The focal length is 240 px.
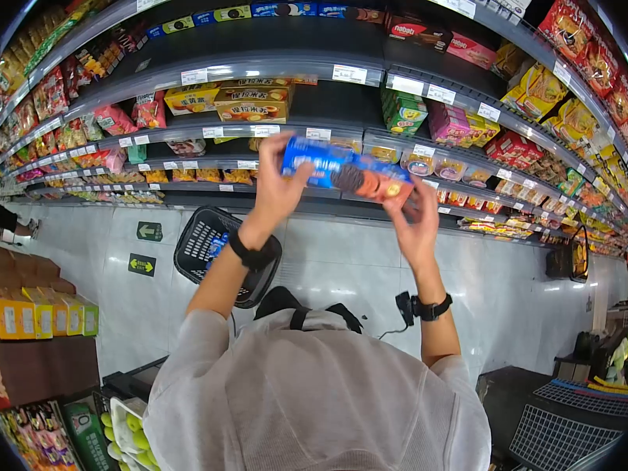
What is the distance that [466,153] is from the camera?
2.522 feet

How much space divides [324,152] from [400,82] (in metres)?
0.36

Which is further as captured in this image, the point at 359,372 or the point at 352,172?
the point at 352,172

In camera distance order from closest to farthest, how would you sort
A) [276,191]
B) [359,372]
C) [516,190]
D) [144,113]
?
[359,372] → [276,191] → [144,113] → [516,190]

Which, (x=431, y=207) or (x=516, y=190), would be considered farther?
(x=516, y=190)

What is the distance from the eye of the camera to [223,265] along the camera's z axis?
0.38 meters

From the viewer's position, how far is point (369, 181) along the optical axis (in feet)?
1.20

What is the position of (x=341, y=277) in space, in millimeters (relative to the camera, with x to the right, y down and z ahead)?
(184, 281, 1587)

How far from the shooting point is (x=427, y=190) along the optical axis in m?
0.36

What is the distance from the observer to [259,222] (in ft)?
1.22

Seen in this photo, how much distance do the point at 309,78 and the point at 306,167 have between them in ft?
2.18

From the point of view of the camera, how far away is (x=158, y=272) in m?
1.55

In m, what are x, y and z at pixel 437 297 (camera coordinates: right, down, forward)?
(0.225, 0.113, 0.387)

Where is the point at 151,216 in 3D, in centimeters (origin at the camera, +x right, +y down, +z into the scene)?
(-131.3, -15.4, 162.1)

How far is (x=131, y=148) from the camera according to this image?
0.92 meters

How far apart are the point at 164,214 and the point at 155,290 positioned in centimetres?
58.7

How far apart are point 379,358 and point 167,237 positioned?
5.896 feet

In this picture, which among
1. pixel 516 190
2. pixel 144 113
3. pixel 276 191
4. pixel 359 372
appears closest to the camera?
pixel 359 372

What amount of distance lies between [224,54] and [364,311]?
1.58 metres

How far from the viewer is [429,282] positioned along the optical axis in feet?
1.27

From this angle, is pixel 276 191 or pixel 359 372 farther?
pixel 276 191

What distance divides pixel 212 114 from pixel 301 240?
39.51 inches

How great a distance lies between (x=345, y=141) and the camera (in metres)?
0.92
